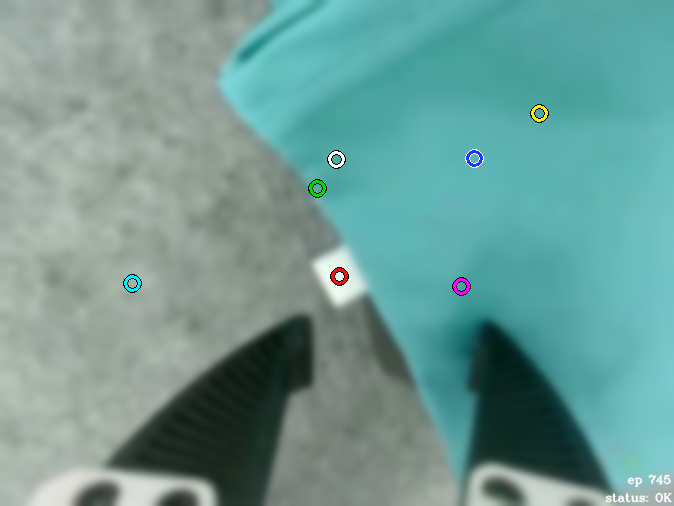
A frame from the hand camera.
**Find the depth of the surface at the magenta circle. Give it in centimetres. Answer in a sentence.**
The surface at the magenta circle sits 13.3 cm from the camera.

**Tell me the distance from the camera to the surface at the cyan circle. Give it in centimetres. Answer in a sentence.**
The camera's distance to the surface at the cyan circle comes out to 16.5 cm.

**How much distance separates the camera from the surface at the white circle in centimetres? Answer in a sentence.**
The surface at the white circle has a depth from the camera of 12.3 cm.

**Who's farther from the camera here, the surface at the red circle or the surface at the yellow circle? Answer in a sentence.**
Checking the surface at the red circle against the surface at the yellow circle, the farther from the camera turns out to be the surface at the red circle.

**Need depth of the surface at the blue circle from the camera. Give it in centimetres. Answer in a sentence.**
The surface at the blue circle appears at a camera distance of 12.8 cm.

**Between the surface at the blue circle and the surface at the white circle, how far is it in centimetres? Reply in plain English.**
Straight-line distance, the surface at the white circle to the surface at the blue circle: 3.8 cm.

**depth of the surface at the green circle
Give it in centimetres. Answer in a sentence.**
The estimated depth of the surface at the green circle from the camera is 12.3 cm.

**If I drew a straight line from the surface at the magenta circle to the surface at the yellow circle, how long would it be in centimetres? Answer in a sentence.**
The real-world distance between the surface at the magenta circle and the surface at the yellow circle is approximately 5.0 cm.

